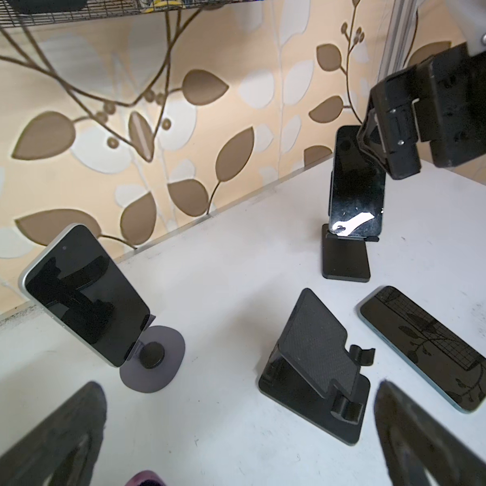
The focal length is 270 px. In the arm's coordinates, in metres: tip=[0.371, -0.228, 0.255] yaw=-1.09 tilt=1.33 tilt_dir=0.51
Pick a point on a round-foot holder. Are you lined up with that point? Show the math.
Round-foot holder: at (151, 367)
Where the gripper would land if lowered straight down: below the picture
Offset right in the picture ≈ -0.133 m
Offset up in the picture ≈ 0.129 m
Picture right, in the arm's axes = (cos(yaw), sin(yaw)) = (cos(-1.09), sin(-1.09)) = (0.462, -0.887)
Picture up, in the arm's axes = (-sin(yaw), cos(yaw)) = (0.887, 0.462)
Move = offset right × picture right + offset up × picture up = -0.133 × (0.462, -0.887) + 0.129 × (0.887, 0.462) = (0.053, 0.178) m
New position = tip + move = (0.371, -0.228) + (0.053, 0.178) = (0.424, -0.050) m
Distance to move = √(0.053² + 0.178²) = 0.186 m
Lined up (within 0.02 m)? 0.186 ≥ 0.02, so no
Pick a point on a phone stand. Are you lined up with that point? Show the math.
Phone stand: at (313, 380)
Where the gripper would land if lowered straight down: below the picture
Offset right in the picture ≈ 0.052 m
Offset up in the picture ≈ 0.068 m
Picture right, in the arm's axes = (cos(yaw), sin(yaw)) = (cos(-1.09), sin(-1.09)) = (0.462, -0.887)
Picture up, in the arm's axes = (-sin(yaw), cos(yaw)) = (0.887, 0.462)
Move = offset right × picture right + offset up × picture up = 0.052 × (0.462, -0.887) + 0.068 × (0.887, 0.462) = (0.084, -0.015) m
New position = tip + move = (0.371, -0.228) + (0.084, -0.015) = (0.455, -0.243) m
Distance to move = √(0.084² + (-0.015)²) = 0.085 m
Lined up (within 0.02 m)? 0.085 ≥ 0.02, so no
